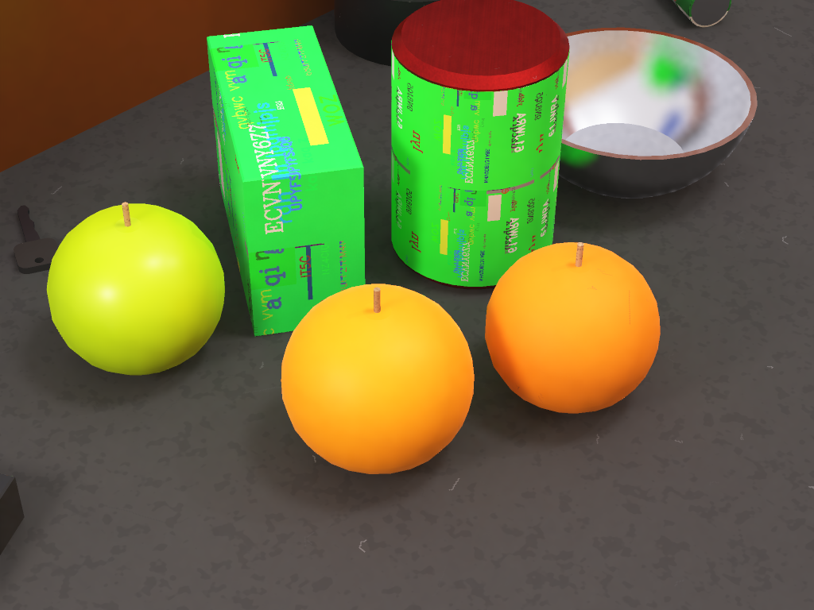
Which one is closer to the lens, the bowl at column 649, row 111 or the surface at column 288, row 102, in this image? That's the surface at column 288, row 102.
How far from the camera would you say the box at column 286, row 173 is? I'd estimate 59.2 cm.
Estimate the camera's range to the key at column 33, row 247. The key at column 33, row 247 sits about 68.2 cm away.
What distance separates the can at column 475, row 137 from the camera? The camera is 61.0 cm from the can at column 475, row 137.
